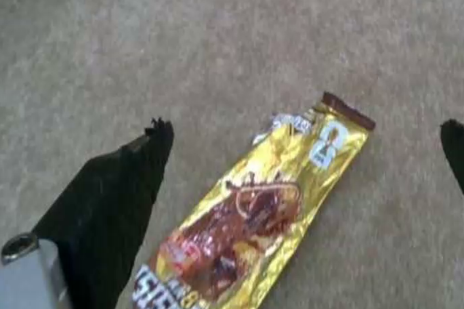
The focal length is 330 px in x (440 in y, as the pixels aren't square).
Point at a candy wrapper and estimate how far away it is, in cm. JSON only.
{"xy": [247, 228], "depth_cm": 23.1}
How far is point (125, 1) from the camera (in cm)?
31.0
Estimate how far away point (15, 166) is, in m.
0.244
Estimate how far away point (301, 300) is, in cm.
22.6
